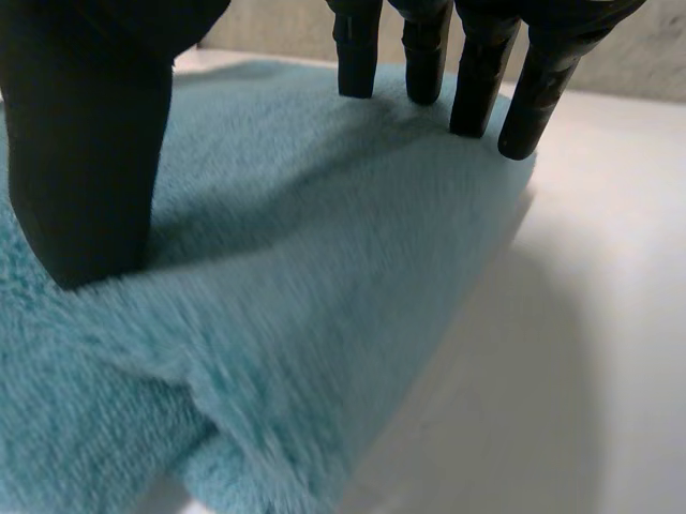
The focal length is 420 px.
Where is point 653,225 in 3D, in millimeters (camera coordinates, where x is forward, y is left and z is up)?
(232, -175, 16)

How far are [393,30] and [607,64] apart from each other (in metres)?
0.283

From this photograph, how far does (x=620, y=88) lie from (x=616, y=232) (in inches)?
13.71

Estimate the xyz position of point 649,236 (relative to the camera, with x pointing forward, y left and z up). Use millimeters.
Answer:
(224, -166, 9)

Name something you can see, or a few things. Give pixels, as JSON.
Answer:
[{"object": "towel", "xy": [301, 278]}]

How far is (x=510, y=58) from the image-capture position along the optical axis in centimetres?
53.2

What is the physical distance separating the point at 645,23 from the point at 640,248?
0.369m

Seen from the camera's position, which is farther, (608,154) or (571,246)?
(608,154)

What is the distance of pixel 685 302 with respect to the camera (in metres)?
0.179

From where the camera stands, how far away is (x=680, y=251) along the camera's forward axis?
212 mm

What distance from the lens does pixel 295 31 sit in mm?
711

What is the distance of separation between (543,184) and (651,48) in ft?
1.032

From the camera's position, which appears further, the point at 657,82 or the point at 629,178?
the point at 657,82

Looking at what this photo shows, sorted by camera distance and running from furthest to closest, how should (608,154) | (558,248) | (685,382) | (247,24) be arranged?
1. (247,24)
2. (608,154)
3. (558,248)
4. (685,382)

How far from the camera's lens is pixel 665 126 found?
0.376 meters

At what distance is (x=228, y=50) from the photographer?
0.820 meters

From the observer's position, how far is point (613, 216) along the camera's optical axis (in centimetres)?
24.0

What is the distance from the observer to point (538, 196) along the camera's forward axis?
0.259m
